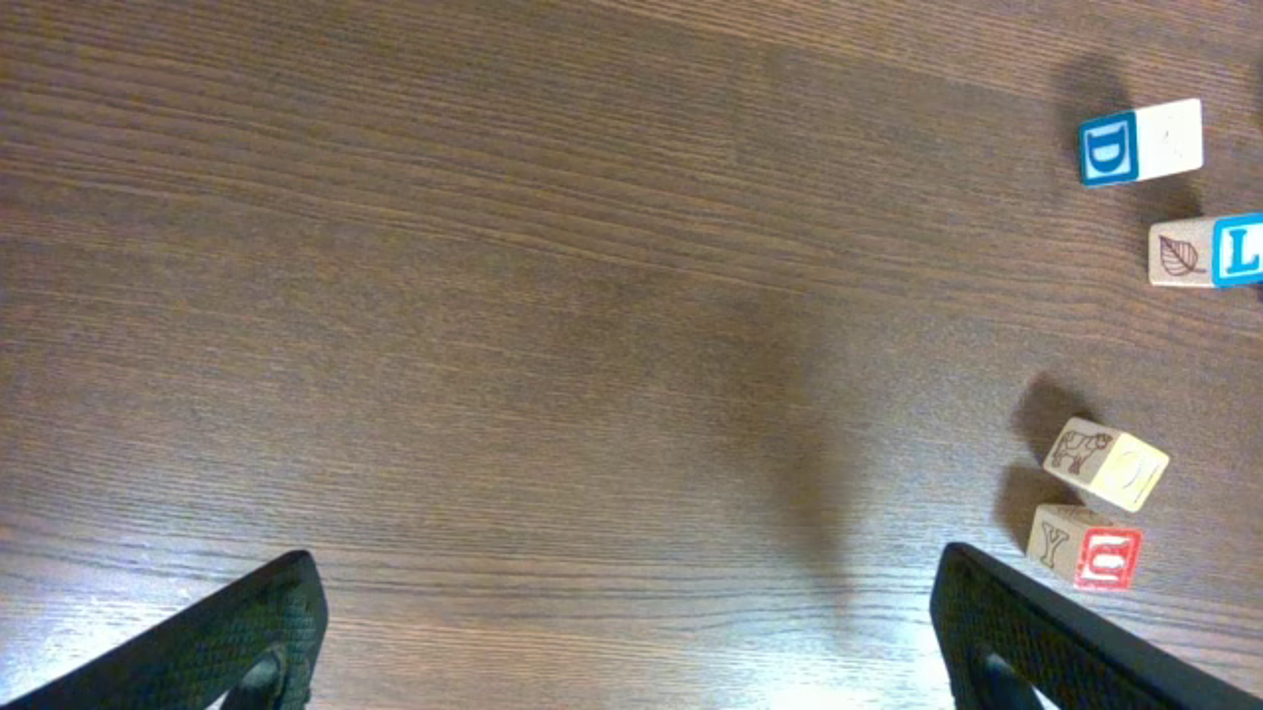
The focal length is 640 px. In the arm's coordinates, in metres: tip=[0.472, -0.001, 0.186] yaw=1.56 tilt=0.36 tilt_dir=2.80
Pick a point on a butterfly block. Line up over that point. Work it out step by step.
Butterfly block: pixel (1102, 460)
Going straight down, the gripper lands at: (578, 380)
Error right in the picture ≈ 0.240 m
Error up in the picture ≈ -0.033 m
Picture right, in the arm's axes = (cos(yaw), sin(yaw)) = (cos(1.56), sin(1.56)) = (0.011, 1.000)
Picture up, in the arm's axes = (-sin(yaw), cos(yaw)) = (-1.000, 0.011)
Move = error right × picture right + error up × picture up = 0.240 × (0.011, 1.000) + (-0.033) × (-1.000, 0.011) = (0.036, 0.240) m
Goal = tip + move = (0.472, -0.001) + (0.036, 0.240) = (0.508, 0.239) m
Distance to move = √(0.036² + 0.240²) = 0.243 m
Lined up before moving (within 0.02 m)? 0.243 ≥ 0.02, so no
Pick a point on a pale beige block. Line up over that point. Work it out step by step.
Pale beige block: pixel (1177, 237)
Going straight down, the gripper lands at: (578, 380)
Error right in the picture ≈ 0.277 m
Error up in the picture ≈ 0.070 m
Picture right, in the arm's axes = (cos(yaw), sin(yaw)) = (cos(1.56), sin(1.56)) = (0.011, 1.000)
Picture up, in the arm's axes = (-sin(yaw), cos(yaw)) = (-1.000, 0.011)
Move = error right × picture right + error up × picture up = 0.277 × (0.011, 1.000) + 0.070 × (-1.000, 0.011) = (-0.067, 0.278) m
Goal = tip + move = (0.472, -0.001) + (-0.067, 0.278) = (0.405, 0.277) m
Distance to move = √((-0.067)² + 0.278²) = 0.286 m
Lined up before moving (within 0.02 m)? 0.286 ≥ 0.02, so no
